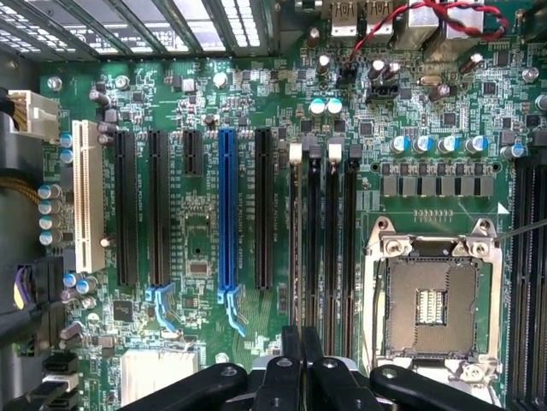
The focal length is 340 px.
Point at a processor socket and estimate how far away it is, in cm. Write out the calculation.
Location: (427, 300)
Edges: (431, 356), (433, 258)
Span in the image = √((433 - 431)² + (356 - 258)²) = 98 px
Actual span ≈ 5.7 cm
Distance = focal length × actual span / span in the image = 340 × 5.7 / 98 = 19.8 cm
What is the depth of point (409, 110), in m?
0.188
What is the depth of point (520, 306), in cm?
18.7
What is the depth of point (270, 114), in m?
0.194
